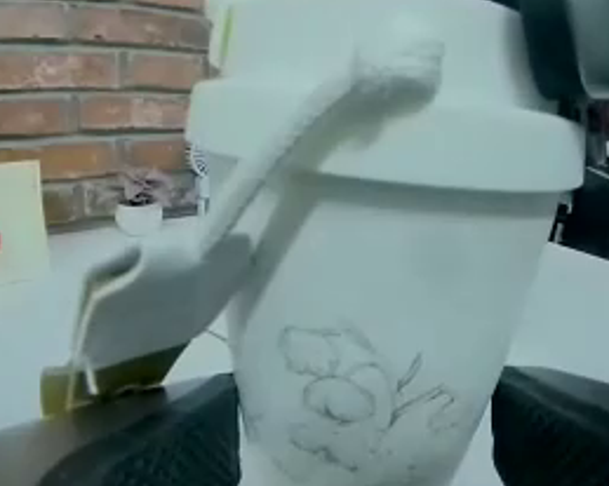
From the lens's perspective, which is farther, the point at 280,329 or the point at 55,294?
the point at 55,294

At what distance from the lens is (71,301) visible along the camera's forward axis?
30.0 cm

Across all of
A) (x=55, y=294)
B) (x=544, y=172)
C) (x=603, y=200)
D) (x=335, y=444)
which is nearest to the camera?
(x=544, y=172)

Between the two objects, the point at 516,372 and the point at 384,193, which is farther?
the point at 516,372

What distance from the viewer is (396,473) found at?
0.245 feet

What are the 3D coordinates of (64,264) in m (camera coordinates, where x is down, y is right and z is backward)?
(0.027, -0.263, -0.364)

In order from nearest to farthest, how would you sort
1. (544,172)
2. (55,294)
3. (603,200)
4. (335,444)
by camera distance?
(544,172)
(335,444)
(55,294)
(603,200)

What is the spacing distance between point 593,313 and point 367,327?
0.364m

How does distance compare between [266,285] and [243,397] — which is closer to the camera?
[266,285]

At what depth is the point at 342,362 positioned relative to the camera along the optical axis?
2.44 inches

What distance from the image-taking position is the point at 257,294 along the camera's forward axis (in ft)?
0.213

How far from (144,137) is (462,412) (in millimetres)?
510

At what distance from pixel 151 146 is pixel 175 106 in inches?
2.59

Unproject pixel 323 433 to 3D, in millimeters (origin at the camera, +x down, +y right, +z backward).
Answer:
(40, 3, -71)

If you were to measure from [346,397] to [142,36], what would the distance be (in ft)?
1.707

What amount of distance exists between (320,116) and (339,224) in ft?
0.052

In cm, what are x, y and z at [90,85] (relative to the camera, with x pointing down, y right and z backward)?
(-19.4, -28.2, -40.7)

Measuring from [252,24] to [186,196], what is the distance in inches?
20.13

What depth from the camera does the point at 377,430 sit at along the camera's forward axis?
0.068 meters

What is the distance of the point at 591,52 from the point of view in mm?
36

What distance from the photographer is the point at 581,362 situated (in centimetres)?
22.4

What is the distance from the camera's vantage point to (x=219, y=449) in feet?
0.264

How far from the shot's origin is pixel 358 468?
2.91 inches
